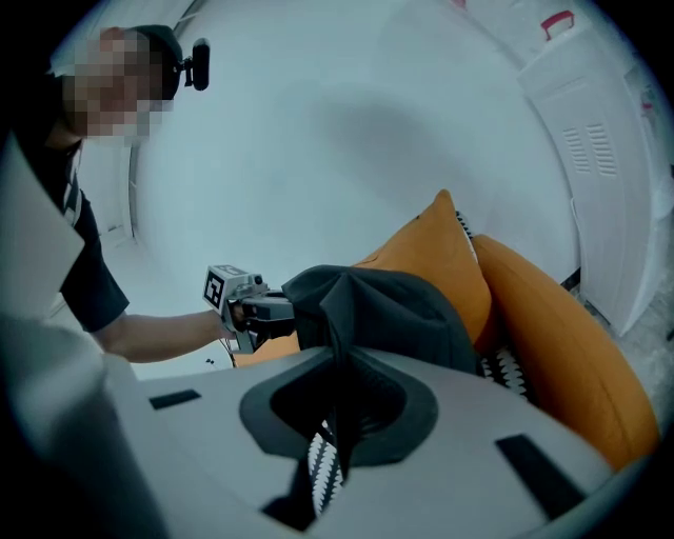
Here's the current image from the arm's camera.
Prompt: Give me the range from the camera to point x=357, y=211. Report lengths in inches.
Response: 18.9

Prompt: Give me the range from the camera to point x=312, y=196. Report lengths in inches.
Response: 19.5

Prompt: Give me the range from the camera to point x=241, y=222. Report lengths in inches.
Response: 24.8

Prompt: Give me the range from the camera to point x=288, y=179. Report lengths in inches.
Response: 19.2

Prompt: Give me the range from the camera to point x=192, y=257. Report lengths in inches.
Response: 35.0

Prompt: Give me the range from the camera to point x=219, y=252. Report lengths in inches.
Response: 30.0

